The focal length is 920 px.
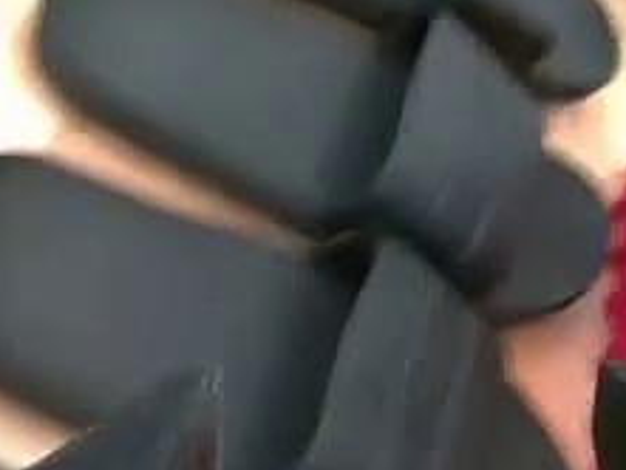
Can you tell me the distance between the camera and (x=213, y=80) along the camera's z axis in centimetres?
37.4

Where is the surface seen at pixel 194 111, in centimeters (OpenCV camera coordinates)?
(-4.7, -4.9, 36.3)

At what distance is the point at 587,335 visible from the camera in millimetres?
443

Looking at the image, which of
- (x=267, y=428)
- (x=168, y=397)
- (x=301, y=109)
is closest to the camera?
(x=168, y=397)

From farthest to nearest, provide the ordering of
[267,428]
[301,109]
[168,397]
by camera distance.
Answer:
[301,109] → [267,428] → [168,397]

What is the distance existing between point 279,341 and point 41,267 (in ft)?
0.28

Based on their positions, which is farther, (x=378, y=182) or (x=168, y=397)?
(x=378, y=182)

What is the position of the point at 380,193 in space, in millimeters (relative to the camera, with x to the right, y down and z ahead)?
(26, -15, 344)

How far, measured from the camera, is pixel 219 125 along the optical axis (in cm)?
36.6

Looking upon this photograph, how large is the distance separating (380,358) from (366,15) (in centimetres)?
19.2

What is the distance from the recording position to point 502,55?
443mm

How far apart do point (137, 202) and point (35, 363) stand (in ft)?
0.23

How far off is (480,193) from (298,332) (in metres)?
0.10

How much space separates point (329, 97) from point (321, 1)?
0.06 metres

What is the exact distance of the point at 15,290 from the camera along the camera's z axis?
29.1 centimetres

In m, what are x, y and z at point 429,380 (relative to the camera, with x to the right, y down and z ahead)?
(0.040, 0.050, 0.314)

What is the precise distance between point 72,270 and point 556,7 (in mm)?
279

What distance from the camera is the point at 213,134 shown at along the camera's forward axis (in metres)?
0.36

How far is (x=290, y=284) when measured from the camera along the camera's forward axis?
1.107 ft

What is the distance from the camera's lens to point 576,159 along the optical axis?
19.37 inches

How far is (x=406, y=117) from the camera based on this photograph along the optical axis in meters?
0.35

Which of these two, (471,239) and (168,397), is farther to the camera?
(471,239)
